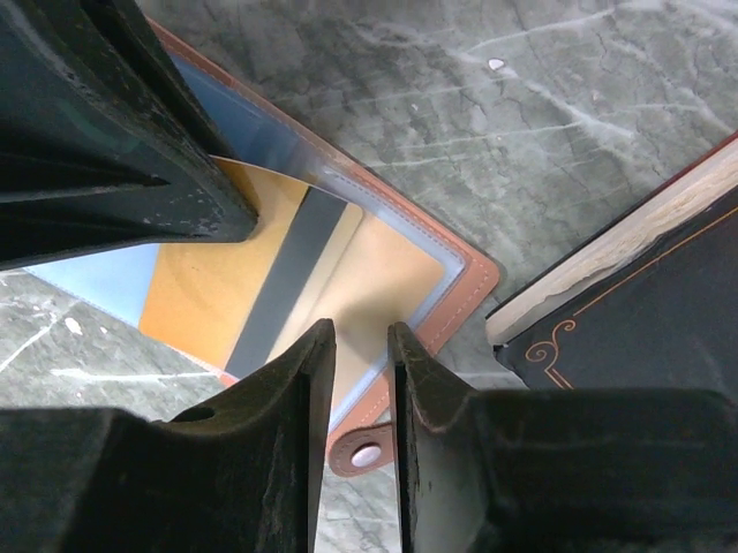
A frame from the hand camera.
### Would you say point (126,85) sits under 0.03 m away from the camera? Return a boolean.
false

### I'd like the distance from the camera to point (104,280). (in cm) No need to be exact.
Looks like 16 cm.

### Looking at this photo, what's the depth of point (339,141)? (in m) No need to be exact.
The camera is 0.14 m from point (339,141).

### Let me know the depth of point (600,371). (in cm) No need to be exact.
That's 13 cm.

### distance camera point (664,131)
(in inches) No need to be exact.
I'd say 5 in.

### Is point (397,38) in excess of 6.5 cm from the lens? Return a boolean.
true

